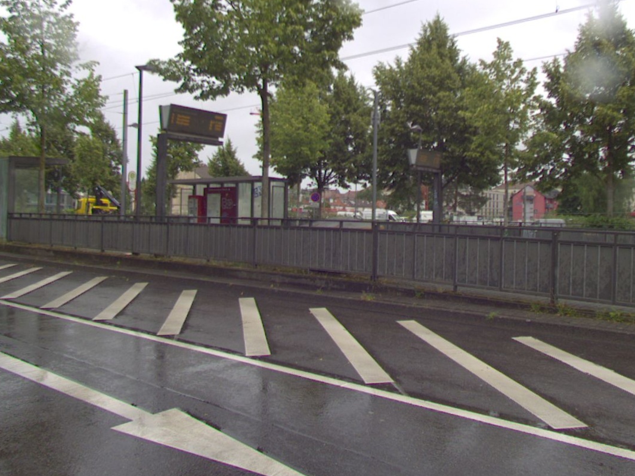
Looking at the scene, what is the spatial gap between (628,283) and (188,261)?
8659 millimetres

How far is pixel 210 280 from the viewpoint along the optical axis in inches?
445

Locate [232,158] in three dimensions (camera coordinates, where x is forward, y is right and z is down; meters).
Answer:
(48.88, -6.93, -6.37)

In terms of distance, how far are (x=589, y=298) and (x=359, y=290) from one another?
3.39m

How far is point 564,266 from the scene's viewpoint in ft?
24.3

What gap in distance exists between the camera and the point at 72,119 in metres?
18.6

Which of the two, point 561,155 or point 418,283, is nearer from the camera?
point 418,283

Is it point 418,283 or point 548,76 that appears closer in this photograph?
point 418,283

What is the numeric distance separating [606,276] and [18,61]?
16.6 metres

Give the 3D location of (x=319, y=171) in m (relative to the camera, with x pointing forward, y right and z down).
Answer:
(41.94, 0.15, -4.62)

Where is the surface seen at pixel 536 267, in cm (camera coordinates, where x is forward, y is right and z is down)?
(765, 284, 37)

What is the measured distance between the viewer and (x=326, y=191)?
43.2 metres

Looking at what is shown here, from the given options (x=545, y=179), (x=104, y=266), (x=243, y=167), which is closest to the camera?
(x=104, y=266)

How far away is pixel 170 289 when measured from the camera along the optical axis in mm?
11483

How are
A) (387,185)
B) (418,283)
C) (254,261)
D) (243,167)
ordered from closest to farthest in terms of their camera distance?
(418,283)
(254,261)
(387,185)
(243,167)

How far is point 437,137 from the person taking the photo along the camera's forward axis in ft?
111

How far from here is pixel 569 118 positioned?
28.4 meters

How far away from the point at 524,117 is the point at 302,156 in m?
10.3

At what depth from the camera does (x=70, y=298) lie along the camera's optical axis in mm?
10194

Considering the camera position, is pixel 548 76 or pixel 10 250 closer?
pixel 10 250

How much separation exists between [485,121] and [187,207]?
1832 centimetres

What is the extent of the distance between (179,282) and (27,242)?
8.63m

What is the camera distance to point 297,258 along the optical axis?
417 inches
